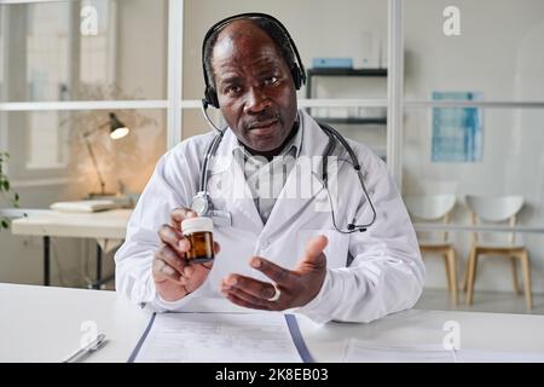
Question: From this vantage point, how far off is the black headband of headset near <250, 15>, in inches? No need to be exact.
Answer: 62 in

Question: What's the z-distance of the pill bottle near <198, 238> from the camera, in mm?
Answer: 1228 mm

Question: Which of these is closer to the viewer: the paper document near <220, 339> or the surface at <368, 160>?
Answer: The paper document near <220, 339>

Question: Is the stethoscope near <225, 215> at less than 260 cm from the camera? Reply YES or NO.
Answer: YES

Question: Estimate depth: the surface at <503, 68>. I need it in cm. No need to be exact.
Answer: 203 cm

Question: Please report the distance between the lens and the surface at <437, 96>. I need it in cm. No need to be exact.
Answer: 196 cm

